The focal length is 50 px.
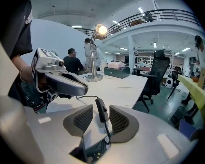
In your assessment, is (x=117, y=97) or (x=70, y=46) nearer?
(x=117, y=97)

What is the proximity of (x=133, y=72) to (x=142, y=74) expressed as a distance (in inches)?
89.03

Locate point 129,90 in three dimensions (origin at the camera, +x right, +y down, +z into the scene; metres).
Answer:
(0.136, 0.045, 0.239)

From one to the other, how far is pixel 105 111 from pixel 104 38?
17.092ft

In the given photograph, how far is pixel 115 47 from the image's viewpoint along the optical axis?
412.2cm

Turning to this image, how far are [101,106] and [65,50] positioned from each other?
6.908 feet

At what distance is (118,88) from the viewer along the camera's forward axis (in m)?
0.268

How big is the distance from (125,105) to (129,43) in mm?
3173

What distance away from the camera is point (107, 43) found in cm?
328.0

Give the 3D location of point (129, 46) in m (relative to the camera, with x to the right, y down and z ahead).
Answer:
(1.473, -1.897, 2.148)

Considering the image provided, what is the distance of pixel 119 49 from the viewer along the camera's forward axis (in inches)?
173.62

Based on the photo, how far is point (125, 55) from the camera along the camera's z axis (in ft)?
16.159

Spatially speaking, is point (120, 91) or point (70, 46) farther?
point (70, 46)

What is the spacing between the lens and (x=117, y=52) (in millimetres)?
4804

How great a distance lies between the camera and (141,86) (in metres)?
0.263

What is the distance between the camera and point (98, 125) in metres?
0.104

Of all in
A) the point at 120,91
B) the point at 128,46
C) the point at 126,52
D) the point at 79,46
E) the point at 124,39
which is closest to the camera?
the point at 120,91
